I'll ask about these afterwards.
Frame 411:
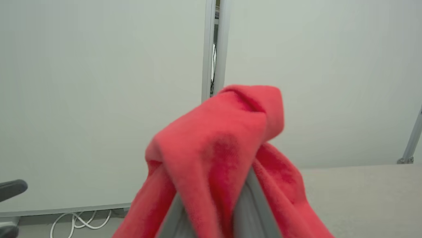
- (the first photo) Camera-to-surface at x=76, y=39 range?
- 23 inches
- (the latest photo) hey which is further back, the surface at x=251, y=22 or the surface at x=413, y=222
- the surface at x=251, y=22
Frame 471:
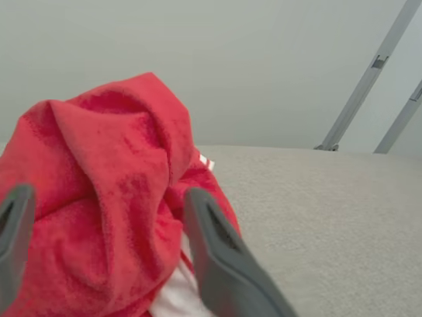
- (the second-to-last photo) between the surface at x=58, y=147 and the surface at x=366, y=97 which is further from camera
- the surface at x=366, y=97
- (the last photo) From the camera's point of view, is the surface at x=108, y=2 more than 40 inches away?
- no
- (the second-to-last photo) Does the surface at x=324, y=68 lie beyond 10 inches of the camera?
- yes
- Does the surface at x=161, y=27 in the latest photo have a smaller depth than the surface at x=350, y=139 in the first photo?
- yes
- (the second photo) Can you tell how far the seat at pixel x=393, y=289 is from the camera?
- 14 inches
